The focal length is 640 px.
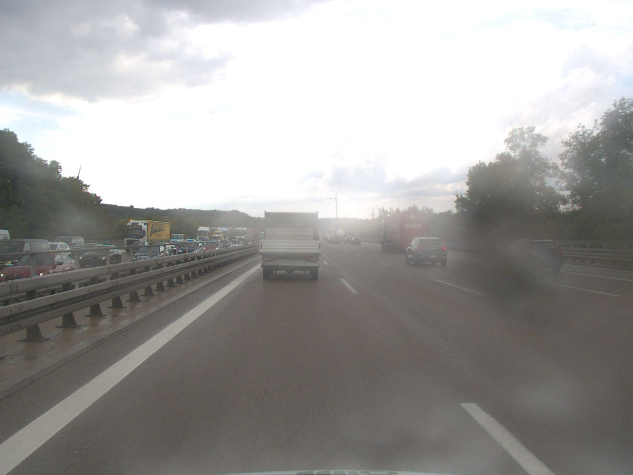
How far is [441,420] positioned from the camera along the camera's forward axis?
5.43 metres

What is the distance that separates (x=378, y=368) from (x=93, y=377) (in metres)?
3.24

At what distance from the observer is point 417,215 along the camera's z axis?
200 feet

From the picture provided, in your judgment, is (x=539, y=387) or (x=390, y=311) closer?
(x=539, y=387)

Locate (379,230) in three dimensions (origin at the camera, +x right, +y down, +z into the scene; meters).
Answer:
(7.41, -0.81, 74.67)

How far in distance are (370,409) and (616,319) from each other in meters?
8.21

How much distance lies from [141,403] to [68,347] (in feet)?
9.29

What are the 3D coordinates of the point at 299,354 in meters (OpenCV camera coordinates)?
(-0.22, 1.46, 8.35)

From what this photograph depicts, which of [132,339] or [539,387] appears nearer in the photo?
[539,387]

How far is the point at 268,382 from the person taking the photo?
675cm

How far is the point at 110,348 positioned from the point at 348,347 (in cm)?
324

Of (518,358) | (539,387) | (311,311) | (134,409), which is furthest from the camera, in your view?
(311,311)

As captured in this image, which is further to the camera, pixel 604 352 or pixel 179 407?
pixel 604 352

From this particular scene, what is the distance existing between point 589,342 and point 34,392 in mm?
7641

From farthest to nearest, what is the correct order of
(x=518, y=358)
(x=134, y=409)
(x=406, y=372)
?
(x=518, y=358) > (x=406, y=372) > (x=134, y=409)

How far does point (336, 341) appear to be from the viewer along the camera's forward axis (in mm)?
9440

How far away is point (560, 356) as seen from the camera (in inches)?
329

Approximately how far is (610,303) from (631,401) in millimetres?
9928

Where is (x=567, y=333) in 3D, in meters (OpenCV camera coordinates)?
(4.04, 1.47, 10.31)

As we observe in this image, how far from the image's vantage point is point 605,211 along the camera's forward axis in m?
54.9

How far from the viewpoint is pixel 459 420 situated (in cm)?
548

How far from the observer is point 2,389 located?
597 cm

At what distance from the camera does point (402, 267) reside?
107 feet
